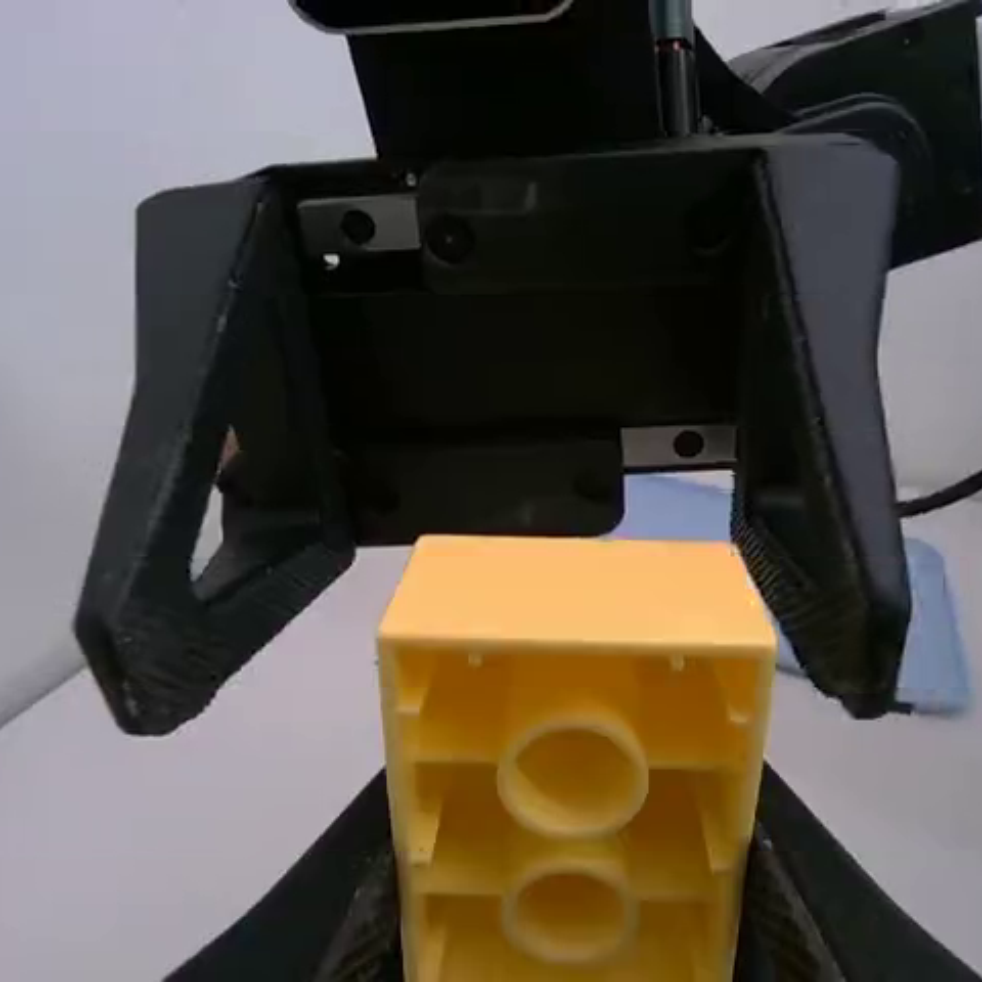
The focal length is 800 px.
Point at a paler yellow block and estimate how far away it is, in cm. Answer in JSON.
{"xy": [575, 684], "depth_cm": 6.8}
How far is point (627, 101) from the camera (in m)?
0.135
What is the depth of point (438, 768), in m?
0.076
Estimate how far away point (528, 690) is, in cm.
6.9
